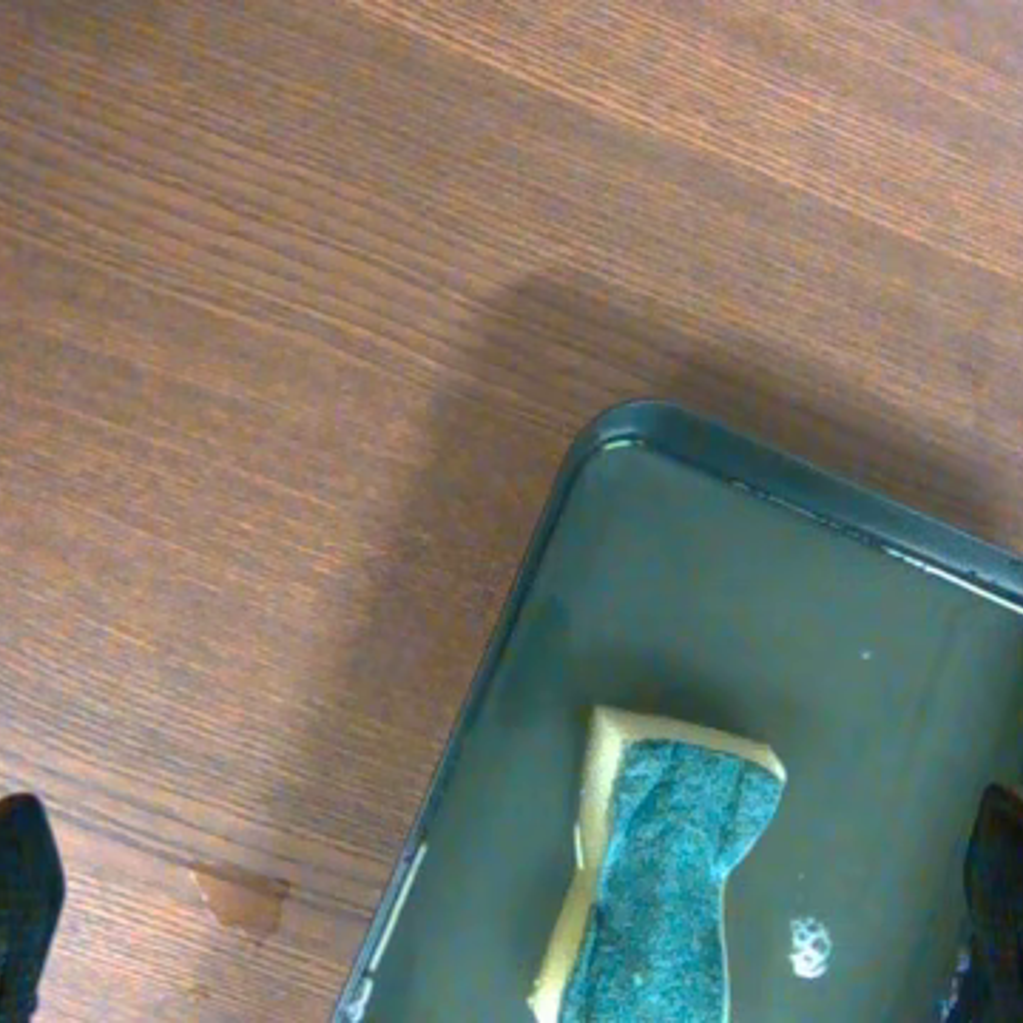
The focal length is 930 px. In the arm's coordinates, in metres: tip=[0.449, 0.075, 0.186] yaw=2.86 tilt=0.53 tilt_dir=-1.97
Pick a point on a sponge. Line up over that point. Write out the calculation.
Sponge: pixel (683, 782)
Where the gripper would land: (477, 666)
Gap right in the picture ≈ 0.058 m
Gap up in the picture ≈ -0.031 m
Picture right, in the arm's axes = (cos(yaw), sin(yaw)) = (cos(2.86), sin(2.86)) = (-0.961, 0.278)
Picture up, in the arm's axes = (-sin(yaw), cos(yaw)) = (-0.278, -0.961)
Move = gap right * picture right + gap up * picture up = 0.058 * (-0.961, 0.278) + (-0.031) * (-0.278, -0.961) = (-0.047, 0.046) m
Target = tip + move = (0.449, 0.075) + (-0.047, 0.046) = (0.402, 0.121) m
Length of the move = sqrt((-0.047)^2 + 0.046^2) = 0.066 m
Lined up before moving (within 0.02 m)? 0.066 >= 0.02, so no
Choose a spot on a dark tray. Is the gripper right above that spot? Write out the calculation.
Dark tray: pixel (748, 601)
Where the gripper would land: (477, 666)
Gap right in the picture ≈ 0.086 m
Gap up in the picture ≈ 0.020 m
Picture right, in the arm's axes = (cos(yaw), sin(yaw)) = (cos(2.86), sin(2.86)) = (-0.961, 0.278)
Picture up, in the arm's axes = (-sin(yaw), cos(yaw)) = (-0.278, -0.961)
Move = gap right * picture right + gap up * picture up = 0.086 * (-0.961, 0.278) + 0.020 * (-0.278, -0.961) = (-0.088, 0.005) m
Target = tip + move = (0.449, 0.075) + (-0.088, 0.005) = (0.361, 0.080) m
Length of the move = sqrt((-0.088)^2 + 0.005^2) = 0.088 m
Lined up (within 0.02 m)? 0.088 >= 0.02, so no
